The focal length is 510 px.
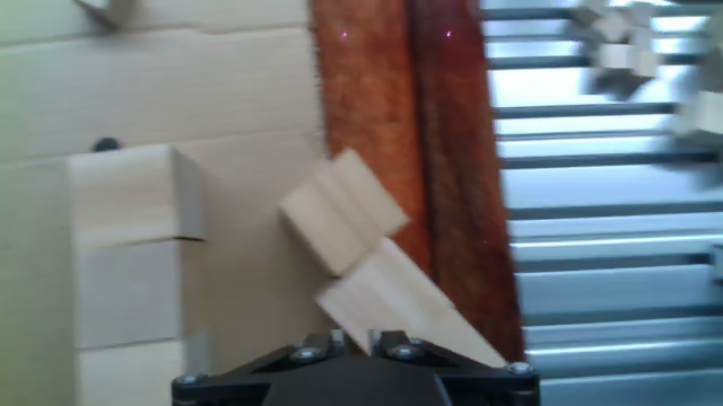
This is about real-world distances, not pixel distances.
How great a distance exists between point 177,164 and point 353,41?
16.9 cm

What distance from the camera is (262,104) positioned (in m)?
0.39

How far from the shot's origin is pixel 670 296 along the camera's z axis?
0.40 meters

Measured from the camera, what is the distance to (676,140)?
1.356ft

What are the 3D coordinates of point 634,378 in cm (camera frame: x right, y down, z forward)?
(20.3, 13.6, 38.6)

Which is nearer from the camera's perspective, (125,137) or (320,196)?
(320,196)

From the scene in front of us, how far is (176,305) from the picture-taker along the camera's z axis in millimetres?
309

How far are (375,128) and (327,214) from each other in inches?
4.12

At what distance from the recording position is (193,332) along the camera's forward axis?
332 mm

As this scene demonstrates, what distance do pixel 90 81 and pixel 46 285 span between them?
0.15 m

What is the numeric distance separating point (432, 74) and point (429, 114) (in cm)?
3.2

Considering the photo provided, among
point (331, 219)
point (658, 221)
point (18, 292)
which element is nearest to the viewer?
point (331, 219)

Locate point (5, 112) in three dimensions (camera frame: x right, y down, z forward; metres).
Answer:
(-0.266, -0.064, 0.378)

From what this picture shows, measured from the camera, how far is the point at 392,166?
39.6 centimetres

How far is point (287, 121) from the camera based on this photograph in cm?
39.1

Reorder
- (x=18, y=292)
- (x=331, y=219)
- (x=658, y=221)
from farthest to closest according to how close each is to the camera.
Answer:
(x=658, y=221) → (x=18, y=292) → (x=331, y=219)

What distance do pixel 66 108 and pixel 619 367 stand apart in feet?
1.50

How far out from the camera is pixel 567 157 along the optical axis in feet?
1.33

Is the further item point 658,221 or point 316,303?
point 658,221

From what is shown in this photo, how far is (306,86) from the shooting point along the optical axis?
1.302 ft

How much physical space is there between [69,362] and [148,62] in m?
0.22

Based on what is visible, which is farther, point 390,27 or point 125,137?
point 390,27

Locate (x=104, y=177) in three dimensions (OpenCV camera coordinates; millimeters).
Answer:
(-160, -13, 316)
